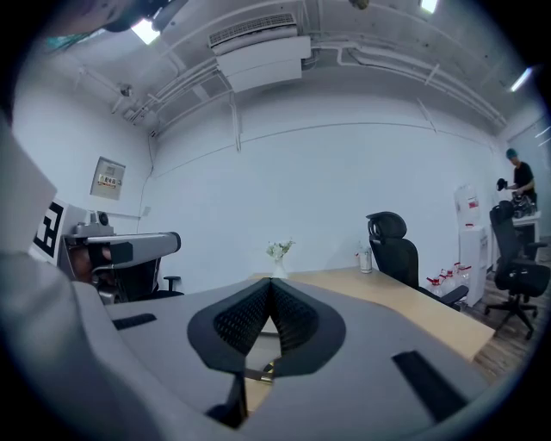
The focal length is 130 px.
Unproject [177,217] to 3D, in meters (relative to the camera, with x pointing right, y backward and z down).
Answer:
(-1.218, -1.423, 0.009)

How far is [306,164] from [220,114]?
1416mm

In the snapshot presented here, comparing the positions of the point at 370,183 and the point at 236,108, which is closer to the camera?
the point at 370,183

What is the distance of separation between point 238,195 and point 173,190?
105.4cm

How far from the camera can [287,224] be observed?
1120 mm

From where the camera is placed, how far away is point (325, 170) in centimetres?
109.3

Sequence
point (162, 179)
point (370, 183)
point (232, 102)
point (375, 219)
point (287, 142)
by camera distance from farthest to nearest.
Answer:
point (162, 179)
point (232, 102)
point (287, 142)
point (370, 183)
point (375, 219)

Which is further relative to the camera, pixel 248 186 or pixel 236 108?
pixel 236 108

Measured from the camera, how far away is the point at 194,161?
145.4cm

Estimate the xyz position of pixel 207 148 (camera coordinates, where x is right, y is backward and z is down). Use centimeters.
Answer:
(-84.5, -142.0, -85.9)

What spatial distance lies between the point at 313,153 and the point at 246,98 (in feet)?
4.37

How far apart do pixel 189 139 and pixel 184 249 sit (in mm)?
1531

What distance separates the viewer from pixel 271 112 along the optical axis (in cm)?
130.0

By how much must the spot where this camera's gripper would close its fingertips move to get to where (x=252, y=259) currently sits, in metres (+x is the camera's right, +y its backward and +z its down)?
(-0.191, -1.048, 0.342)

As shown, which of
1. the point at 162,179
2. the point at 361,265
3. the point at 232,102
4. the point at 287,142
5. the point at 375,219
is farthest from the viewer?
the point at 162,179

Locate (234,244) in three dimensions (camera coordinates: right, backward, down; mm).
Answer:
(-383, -1211, 265)

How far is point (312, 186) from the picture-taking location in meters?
1.11

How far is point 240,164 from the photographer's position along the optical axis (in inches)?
50.77

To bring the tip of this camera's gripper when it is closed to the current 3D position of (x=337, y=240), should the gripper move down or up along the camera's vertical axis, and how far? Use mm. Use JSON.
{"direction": "down", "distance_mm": 146}

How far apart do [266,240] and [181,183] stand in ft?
4.48

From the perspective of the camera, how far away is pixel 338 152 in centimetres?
108.2

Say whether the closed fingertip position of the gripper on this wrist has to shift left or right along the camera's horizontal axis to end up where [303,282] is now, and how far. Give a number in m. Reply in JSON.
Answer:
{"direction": "right", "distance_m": 0.204}

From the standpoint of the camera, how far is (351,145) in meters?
1.06

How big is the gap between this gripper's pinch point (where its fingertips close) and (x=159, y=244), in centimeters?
12.4

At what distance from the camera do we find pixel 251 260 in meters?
1.16

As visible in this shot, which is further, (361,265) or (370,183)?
(370,183)

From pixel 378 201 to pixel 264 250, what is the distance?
110.2 cm
